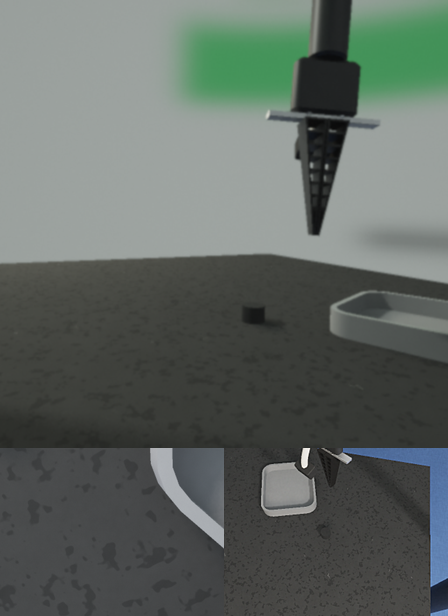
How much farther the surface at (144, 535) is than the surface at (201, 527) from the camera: 0.03 meters.
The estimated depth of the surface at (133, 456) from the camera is 0.21 meters.
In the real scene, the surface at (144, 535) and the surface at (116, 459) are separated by 0.04 meters, point to point.
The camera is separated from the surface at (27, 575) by 0.23 meters.
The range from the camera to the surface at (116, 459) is 0.21 meters.
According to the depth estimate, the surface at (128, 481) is 0.21 meters from the camera.
